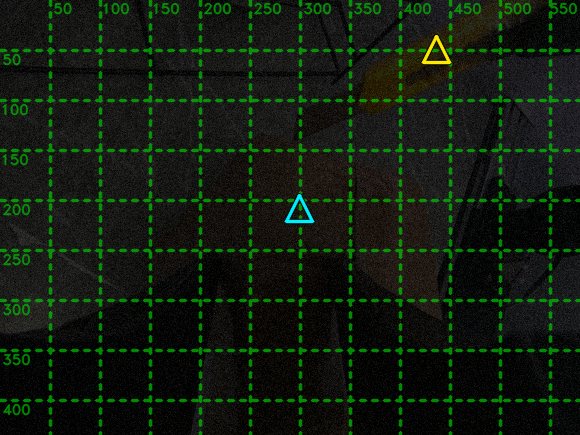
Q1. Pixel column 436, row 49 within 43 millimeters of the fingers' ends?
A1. no

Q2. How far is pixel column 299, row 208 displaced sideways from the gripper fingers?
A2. 10 millimeters right

